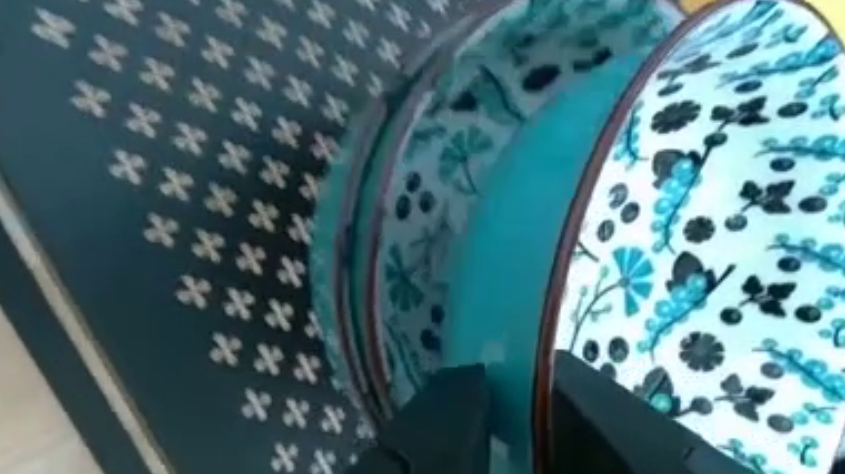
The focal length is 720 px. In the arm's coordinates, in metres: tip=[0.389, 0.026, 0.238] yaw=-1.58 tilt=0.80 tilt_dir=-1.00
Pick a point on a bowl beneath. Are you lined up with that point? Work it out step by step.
Bowl beneath: pixel (412, 221)
Spot straight below the gripper: (378, 359)
Gap right in the picture ≈ 0.004 m
Gap up in the picture ≈ 0.026 m
Picture right, in the arm's axes = (cos(yaw), sin(yaw)) = (cos(-1.58), sin(-1.58)) = (-0.009, -1.000)
Picture up, in the arm's axes = (-sin(yaw), cos(yaw)) = (1.000, -0.009)
Move = gap right · picture right + gap up · picture up = 0.004 · (-0.009, -1.000) + 0.026 · (1.000, -0.009) = (0.026, -0.004) m
Target = tip + move = (0.389, 0.026) + (0.026, -0.004) = (0.415, 0.022) m
Distance to move = √(0.026² + (-0.004)²) = 0.026 m
Lined up (within 0.02 m)? 0.026 ≥ 0.02, so no
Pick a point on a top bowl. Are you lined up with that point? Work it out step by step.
Top bowl: pixel (732, 221)
Spot straight below the gripper: (378, 359)
Gap right in the picture ≈ 0.094 m
Gap up in the picture ≈ 0.030 m
Picture right, in the arm's axes = (cos(yaw), sin(yaw)) = (cos(-1.58), sin(-1.58)) = (-0.009, -1.000)
Picture up, in the arm's axes = (-sin(yaw), cos(yaw)) = (1.000, -0.009)
Move = gap right · picture right + gap up · picture up = 0.094 · (-0.009, -1.000) + 0.030 · (1.000, -0.009) = (0.029, -0.094) m
Target = tip + move = (0.389, 0.026) + (0.029, -0.094) = (0.418, -0.068) m
Distance to move = √(0.029² + (-0.094)²) = 0.098 m
Lined up (within 0.02 m)? 0.098 ≥ 0.02, so no
